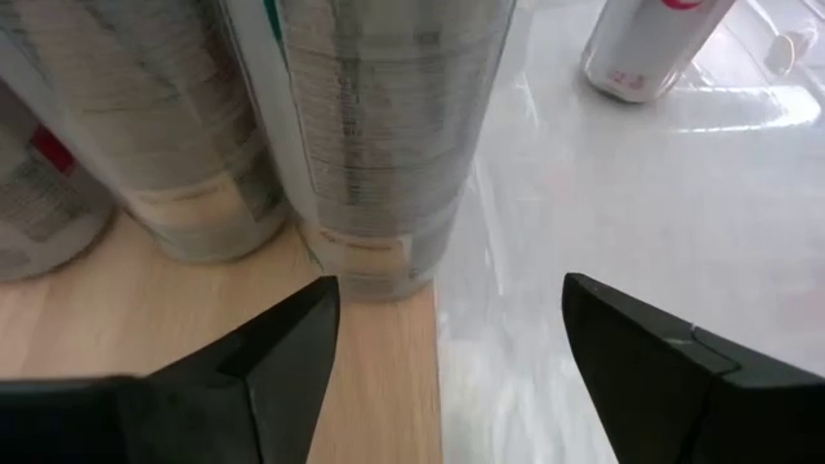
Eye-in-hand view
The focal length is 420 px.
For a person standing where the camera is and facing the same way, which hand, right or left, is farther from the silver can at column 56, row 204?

Right.

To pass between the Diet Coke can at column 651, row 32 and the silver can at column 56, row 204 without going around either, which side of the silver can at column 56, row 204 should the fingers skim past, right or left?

Right.

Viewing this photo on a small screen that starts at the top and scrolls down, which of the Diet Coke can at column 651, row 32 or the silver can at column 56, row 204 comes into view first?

The Diet Coke can.

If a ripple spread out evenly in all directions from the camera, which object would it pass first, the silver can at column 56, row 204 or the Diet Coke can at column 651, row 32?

The silver can.

